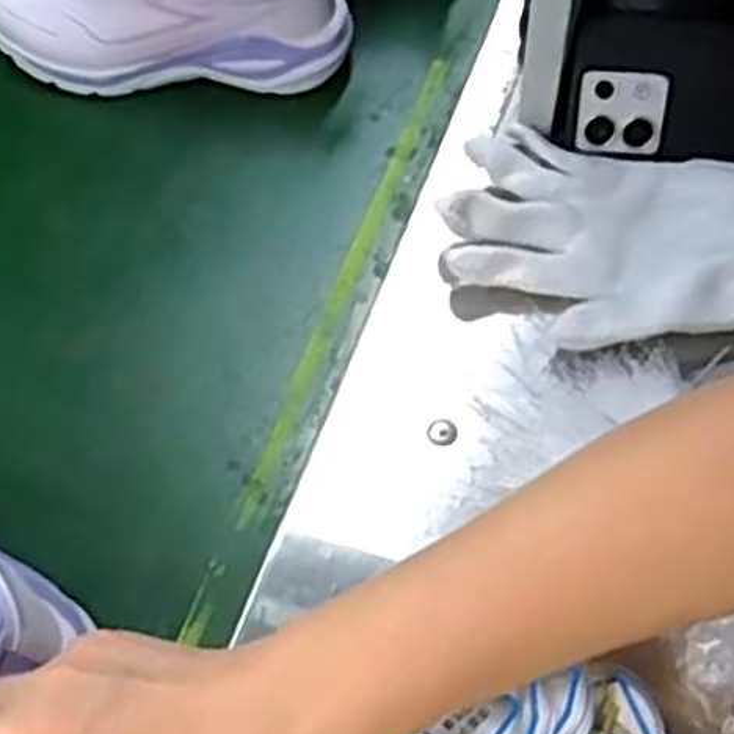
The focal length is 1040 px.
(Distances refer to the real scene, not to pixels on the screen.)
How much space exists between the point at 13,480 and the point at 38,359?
0.228 ft

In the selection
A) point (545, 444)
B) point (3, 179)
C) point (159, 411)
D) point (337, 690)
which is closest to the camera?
point (337, 690)

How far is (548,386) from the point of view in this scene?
0.498m

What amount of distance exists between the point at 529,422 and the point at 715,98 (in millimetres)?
207

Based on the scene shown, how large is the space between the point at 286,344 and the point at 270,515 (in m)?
0.097

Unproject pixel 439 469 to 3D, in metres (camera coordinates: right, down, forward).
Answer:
(0.035, 0.049, 0.488)

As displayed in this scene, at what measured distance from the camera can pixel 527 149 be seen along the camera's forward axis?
0.567 metres

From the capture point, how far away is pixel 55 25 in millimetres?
625

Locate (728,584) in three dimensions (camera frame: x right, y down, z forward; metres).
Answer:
(0.123, 0.074, 0.346)

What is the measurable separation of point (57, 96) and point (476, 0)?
0.914ft

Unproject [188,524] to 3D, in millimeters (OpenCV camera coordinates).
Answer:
(-85, 76, 503)

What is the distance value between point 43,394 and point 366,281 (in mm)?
180

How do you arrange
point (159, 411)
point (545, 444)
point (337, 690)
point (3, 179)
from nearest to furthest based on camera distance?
point (337, 690) → point (545, 444) → point (159, 411) → point (3, 179)

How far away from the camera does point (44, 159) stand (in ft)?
2.079

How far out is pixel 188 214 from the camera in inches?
23.94

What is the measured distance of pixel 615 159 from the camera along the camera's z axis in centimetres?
56.2

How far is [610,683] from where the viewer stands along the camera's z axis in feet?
1.363

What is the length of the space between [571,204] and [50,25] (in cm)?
32.5

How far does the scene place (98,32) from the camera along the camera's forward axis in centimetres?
62.3

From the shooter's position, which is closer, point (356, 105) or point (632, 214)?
point (632, 214)

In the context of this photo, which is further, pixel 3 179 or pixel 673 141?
pixel 3 179

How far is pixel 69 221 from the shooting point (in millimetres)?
605
